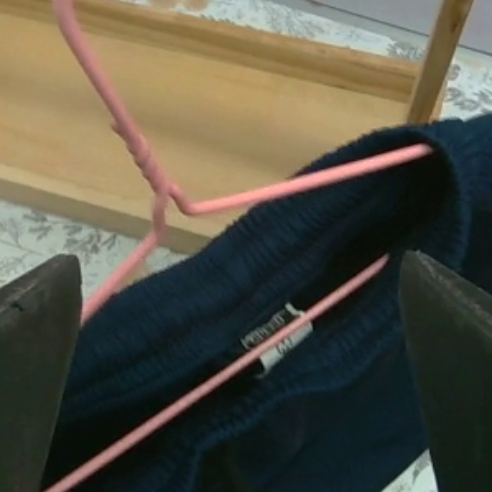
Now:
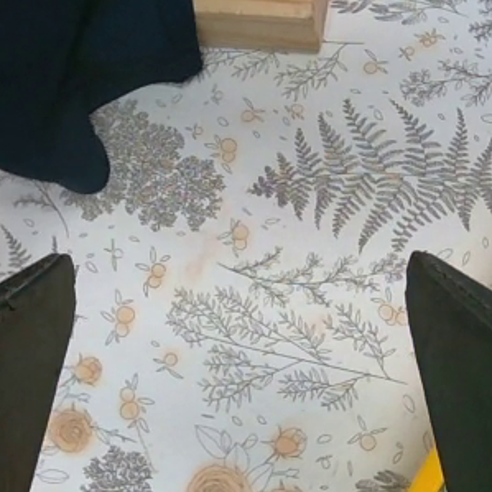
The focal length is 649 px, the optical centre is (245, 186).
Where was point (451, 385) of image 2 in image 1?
on the gripper
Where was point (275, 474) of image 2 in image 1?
out of view
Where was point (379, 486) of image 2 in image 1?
out of view
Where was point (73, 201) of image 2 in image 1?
hidden
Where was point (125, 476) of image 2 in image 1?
out of view
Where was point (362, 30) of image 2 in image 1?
hidden
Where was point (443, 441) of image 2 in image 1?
on the gripper
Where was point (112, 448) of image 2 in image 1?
out of view
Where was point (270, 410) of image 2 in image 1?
out of view
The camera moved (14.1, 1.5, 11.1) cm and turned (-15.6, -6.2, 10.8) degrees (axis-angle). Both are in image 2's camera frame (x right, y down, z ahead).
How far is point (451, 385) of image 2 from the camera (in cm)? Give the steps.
In image 1: it moves with the camera, so can't triangulate
Estimated depth ≈ 11.7 cm
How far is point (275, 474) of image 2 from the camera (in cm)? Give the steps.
In image 1: out of view, so can't triangulate
Estimated depth ≈ 39.1 cm
